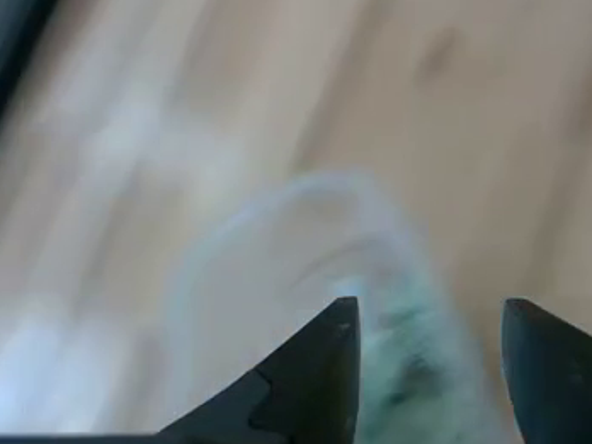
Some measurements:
Relative to pixel (432, 402), how far back does pixel (519, 79) sit (millimetres)? Answer: 28
Could you estimate how far pixel (187, 222) is from the camera (millimetres)? Answer: 278
What is the distance between the camera and pixel (276, 182) (millimetres)? Answer: 256
